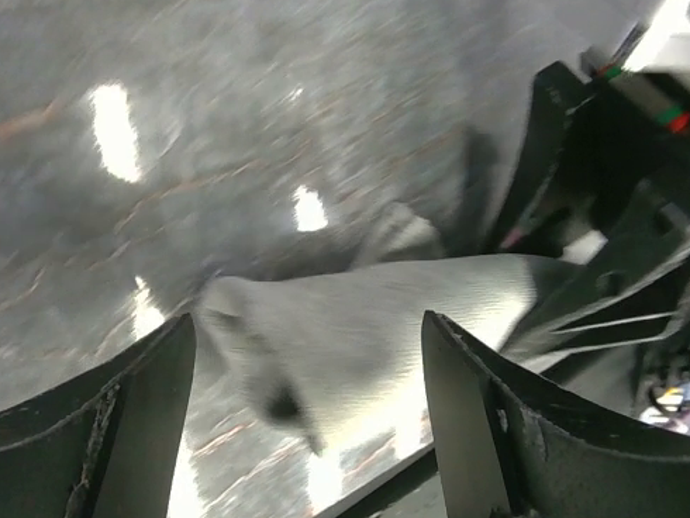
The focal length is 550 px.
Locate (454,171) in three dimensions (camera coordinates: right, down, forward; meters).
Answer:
(0.046, -0.038, 0.239)

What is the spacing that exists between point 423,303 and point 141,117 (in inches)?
4.33

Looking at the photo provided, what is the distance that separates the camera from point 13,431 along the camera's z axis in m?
0.073

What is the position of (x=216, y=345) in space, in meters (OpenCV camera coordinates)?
(-0.043, 0.029, 0.183)

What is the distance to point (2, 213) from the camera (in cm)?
13.1

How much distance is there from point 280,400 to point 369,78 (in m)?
0.114

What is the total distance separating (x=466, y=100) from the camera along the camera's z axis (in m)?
0.232

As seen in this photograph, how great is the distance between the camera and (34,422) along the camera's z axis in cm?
7.7

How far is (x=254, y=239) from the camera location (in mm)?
182

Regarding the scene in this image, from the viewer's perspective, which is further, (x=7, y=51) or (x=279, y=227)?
(x=279, y=227)

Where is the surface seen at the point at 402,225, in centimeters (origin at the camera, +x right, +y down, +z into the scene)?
(2.3, -1.3, 22.4)

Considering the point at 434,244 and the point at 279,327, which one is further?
the point at 434,244

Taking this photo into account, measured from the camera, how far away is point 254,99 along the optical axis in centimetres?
16.8

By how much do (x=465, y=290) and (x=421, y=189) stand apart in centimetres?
4.8

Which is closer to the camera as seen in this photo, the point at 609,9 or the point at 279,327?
the point at 609,9

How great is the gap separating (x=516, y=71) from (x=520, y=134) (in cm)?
3.0

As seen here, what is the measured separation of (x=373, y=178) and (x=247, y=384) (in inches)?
3.50

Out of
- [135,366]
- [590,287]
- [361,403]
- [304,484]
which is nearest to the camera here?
[135,366]

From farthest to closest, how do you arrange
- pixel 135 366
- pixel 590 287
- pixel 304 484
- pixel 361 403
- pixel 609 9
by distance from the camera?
1. pixel 304 484
2. pixel 590 287
3. pixel 361 403
4. pixel 609 9
5. pixel 135 366

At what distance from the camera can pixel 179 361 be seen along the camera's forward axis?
129 mm

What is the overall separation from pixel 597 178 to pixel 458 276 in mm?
67

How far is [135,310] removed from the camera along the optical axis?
0.161m

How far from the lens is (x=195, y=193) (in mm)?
164
